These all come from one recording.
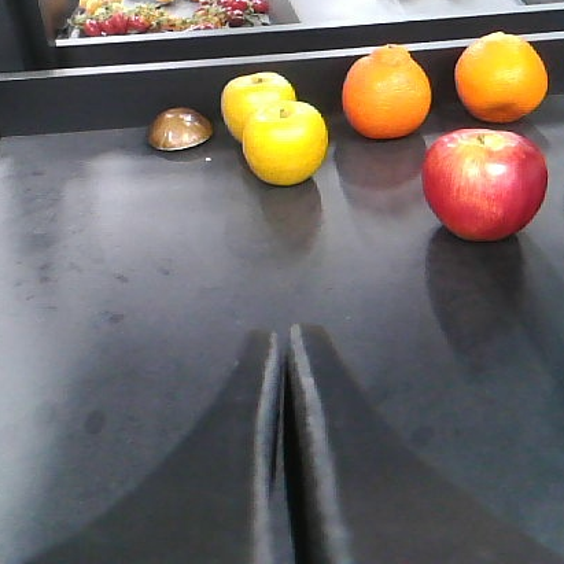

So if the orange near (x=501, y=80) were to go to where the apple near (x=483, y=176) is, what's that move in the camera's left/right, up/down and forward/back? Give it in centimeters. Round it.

7 to the left, 11 down, 18 back

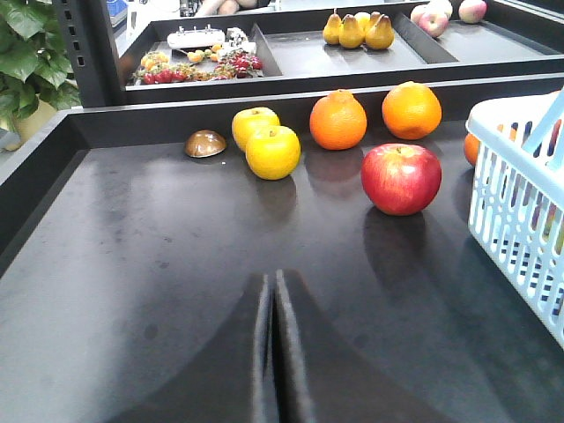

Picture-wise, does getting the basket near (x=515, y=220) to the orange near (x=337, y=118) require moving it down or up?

up

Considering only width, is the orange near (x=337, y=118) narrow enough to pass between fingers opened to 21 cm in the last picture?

Yes.

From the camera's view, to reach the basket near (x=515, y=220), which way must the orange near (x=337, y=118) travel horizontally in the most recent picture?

right

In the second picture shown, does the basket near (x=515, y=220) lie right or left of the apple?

right

